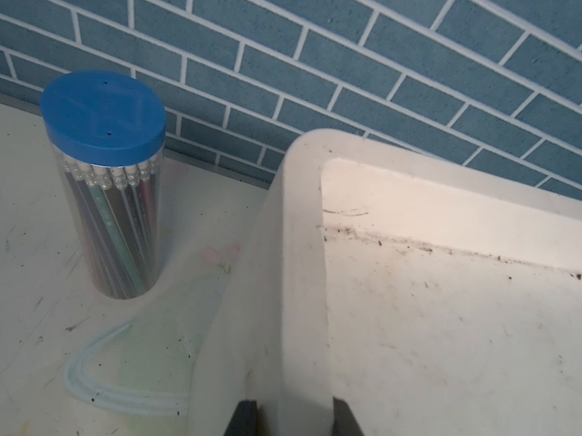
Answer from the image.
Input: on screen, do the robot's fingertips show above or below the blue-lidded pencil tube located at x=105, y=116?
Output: below
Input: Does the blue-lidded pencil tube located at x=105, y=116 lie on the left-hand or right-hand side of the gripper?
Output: left
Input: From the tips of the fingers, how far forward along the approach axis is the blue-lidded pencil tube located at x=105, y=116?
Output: 13.5 centimetres
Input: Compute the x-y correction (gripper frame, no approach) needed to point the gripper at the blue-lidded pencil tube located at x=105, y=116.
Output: 11.2 centimetres left / 5.7 centimetres up
